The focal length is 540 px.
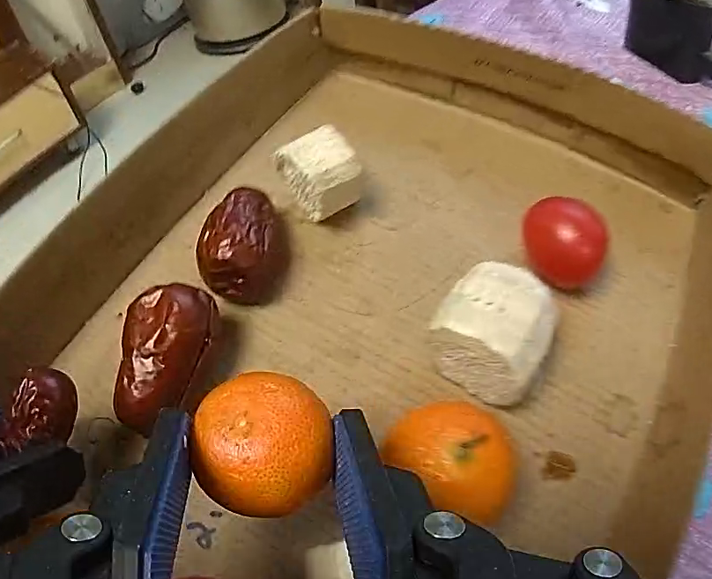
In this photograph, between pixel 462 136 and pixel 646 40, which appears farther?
pixel 646 40

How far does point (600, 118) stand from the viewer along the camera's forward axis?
0.680ft

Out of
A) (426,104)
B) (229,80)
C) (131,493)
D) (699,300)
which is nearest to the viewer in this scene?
(131,493)

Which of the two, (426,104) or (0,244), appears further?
(0,244)

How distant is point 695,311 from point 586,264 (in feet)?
0.154

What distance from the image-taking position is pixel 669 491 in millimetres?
123

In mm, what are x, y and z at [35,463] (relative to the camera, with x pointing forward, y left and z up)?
(112, 77, -44)

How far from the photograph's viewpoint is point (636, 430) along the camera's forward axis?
0.505 ft

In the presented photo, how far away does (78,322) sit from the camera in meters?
0.184

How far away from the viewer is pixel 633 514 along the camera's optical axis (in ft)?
0.441

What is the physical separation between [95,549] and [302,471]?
0.048 m

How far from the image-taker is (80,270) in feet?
0.589

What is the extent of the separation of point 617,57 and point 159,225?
0.267 metres

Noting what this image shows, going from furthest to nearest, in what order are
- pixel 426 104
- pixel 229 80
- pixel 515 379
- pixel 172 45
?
pixel 172 45, pixel 426 104, pixel 229 80, pixel 515 379

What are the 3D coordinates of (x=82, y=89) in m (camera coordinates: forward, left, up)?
(1.633, 0.933, 0.711)

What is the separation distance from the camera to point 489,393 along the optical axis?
0.512 feet

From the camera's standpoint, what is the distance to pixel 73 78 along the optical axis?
1607 millimetres

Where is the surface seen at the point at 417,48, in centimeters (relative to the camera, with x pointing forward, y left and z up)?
(23.2, -3.1, 10.9)

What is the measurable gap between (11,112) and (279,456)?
1606mm

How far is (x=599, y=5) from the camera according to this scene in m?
0.316

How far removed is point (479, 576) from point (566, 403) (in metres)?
0.102

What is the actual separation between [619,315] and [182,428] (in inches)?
5.86

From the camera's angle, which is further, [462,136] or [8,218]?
[8,218]
